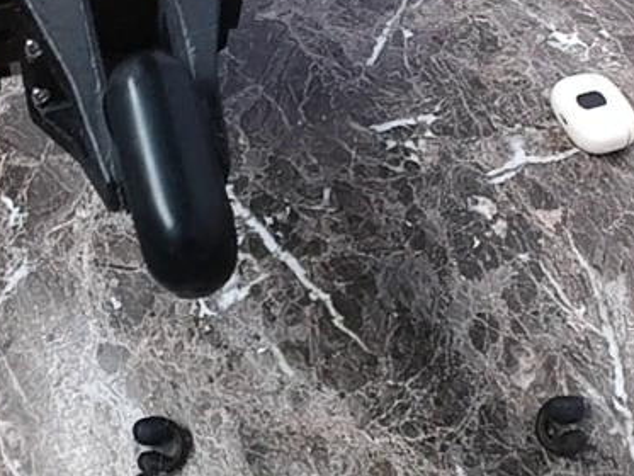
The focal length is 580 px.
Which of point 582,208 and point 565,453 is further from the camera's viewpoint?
point 582,208

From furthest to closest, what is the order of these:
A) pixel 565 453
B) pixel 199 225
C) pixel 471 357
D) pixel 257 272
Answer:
pixel 257 272 > pixel 471 357 > pixel 565 453 > pixel 199 225

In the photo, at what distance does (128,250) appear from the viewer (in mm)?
294

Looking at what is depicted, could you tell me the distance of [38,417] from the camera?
0.25m

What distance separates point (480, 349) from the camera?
0.26 m

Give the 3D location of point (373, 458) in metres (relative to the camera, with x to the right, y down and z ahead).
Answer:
(0.024, 0.093, 0.234)

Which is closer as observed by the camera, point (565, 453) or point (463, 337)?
point (565, 453)

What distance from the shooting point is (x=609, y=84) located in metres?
0.31

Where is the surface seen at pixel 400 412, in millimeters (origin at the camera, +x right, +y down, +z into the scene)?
(36, 75, 243)

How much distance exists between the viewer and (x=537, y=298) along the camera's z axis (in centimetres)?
26.6

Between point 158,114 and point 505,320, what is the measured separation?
0.629 feet

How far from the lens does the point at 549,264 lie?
0.28 metres

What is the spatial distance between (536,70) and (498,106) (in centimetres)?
4.6

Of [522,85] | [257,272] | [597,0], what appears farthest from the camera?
[597,0]

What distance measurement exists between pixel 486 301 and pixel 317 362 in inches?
3.34

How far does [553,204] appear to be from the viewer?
293mm

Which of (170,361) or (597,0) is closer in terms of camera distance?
(170,361)

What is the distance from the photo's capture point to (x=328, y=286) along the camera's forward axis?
0.28 meters

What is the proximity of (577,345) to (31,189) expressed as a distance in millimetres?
311

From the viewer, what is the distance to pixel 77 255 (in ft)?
0.97

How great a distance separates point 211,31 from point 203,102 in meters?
0.03

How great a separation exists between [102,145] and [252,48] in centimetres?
24.8

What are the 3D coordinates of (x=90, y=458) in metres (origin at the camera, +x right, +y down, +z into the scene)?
(-0.102, 0.100, 0.238)
